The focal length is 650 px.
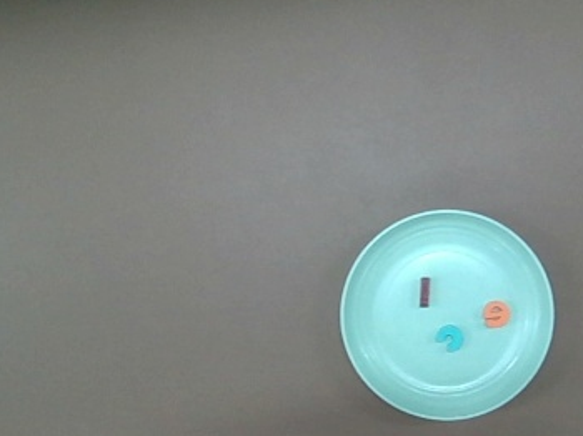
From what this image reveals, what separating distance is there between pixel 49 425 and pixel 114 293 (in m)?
0.15

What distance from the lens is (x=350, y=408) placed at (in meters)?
0.62

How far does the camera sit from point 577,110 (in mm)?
597

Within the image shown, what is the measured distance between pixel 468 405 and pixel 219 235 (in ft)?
0.95

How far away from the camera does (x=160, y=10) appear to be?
0.67 meters

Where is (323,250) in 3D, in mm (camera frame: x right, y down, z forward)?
(33, 32, 628)

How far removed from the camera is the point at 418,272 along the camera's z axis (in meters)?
0.61

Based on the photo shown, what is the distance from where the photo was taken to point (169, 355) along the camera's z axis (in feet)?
2.12

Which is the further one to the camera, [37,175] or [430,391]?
[37,175]

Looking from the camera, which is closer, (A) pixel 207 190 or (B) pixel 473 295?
(B) pixel 473 295

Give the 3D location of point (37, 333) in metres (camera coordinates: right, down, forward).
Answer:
(-0.252, 0.117, 0.669)

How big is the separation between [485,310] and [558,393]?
0.361 feet

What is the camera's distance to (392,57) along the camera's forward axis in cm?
62.7

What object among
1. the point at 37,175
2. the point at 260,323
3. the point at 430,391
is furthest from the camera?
the point at 37,175

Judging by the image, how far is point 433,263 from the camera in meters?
0.60

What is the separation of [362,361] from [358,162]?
0.627 ft

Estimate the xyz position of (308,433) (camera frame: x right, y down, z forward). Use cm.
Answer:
(1.7, 21.3, 62.1)

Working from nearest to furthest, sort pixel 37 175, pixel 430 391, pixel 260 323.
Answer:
pixel 430 391
pixel 260 323
pixel 37 175

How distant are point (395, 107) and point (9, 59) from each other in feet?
1.25

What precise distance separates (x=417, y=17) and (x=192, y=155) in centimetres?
25.3

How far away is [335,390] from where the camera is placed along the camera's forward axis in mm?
619

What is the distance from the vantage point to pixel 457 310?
598 millimetres

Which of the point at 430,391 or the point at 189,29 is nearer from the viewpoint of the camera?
the point at 430,391
